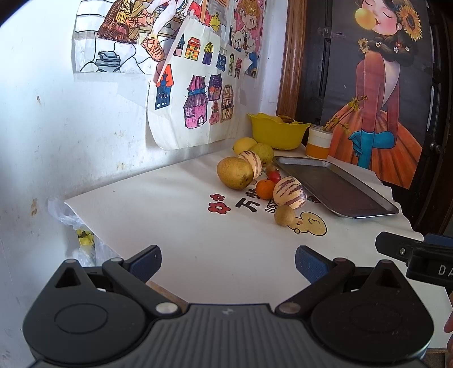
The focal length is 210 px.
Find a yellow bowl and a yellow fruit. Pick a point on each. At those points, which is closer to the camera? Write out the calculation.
Yellow bowl: pixel (282, 136), depth ≈ 60.8 cm
Yellow fruit: pixel (235, 171), depth ≈ 32.0 cm
Comparison: 32.0 < 60.8
Answer: yellow fruit
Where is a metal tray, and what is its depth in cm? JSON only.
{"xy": [348, 197], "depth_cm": 38.5}
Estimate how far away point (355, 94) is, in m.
0.769
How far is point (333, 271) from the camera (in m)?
0.080
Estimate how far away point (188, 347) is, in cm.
4.3
